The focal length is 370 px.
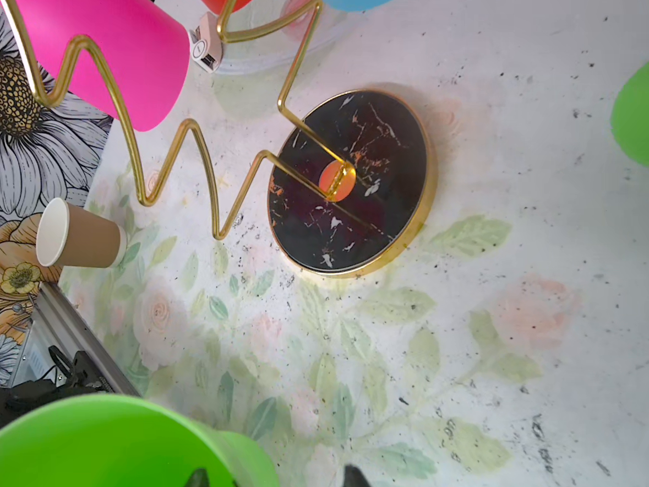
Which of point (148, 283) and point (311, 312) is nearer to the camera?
point (311, 312)

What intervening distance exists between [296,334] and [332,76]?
241 millimetres

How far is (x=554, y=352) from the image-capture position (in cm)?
25.1

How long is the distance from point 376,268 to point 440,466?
143 mm

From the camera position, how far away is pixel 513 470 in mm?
246

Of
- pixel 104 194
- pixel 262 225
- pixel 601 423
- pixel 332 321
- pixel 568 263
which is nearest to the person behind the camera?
pixel 601 423

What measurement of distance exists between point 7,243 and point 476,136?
0.716 meters

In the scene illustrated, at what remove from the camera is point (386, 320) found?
306 millimetres

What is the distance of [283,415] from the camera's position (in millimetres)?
332

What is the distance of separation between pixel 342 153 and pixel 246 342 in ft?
0.647

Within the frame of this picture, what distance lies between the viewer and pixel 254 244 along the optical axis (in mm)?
391

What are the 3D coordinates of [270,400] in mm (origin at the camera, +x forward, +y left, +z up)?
(342, 54, -142)

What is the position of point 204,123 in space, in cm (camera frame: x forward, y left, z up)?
(47.6, 15.9, 14.4)

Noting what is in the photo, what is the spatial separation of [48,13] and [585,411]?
0.388 meters

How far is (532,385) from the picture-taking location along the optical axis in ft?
0.828

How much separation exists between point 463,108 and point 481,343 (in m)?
0.168

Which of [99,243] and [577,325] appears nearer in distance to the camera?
[577,325]

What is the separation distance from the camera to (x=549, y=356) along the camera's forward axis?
0.252 meters

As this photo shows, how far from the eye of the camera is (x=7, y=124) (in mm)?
532

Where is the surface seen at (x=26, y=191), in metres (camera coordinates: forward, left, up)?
(0.574, 0.509, 0.084)

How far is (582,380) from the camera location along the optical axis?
24.2 cm

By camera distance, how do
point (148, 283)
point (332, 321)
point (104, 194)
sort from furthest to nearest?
point (104, 194), point (148, 283), point (332, 321)

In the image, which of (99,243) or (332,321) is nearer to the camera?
(332,321)
